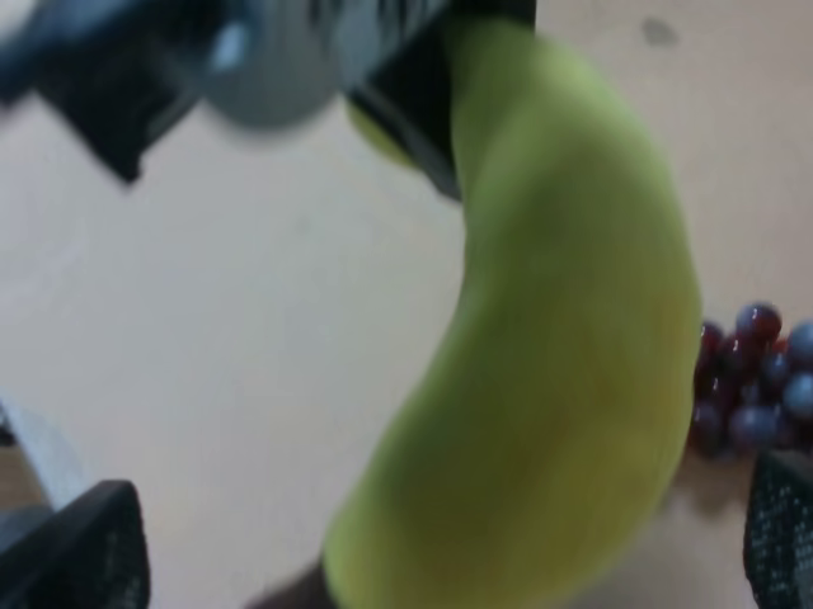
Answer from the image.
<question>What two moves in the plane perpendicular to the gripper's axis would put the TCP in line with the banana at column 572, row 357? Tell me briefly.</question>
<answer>2.8 centimeters to the right and 1.2 centimeters up, roughly.</answer>
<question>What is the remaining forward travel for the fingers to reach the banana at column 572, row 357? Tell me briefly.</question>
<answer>Roughly 2.5 centimeters ahead of the tips.</answer>
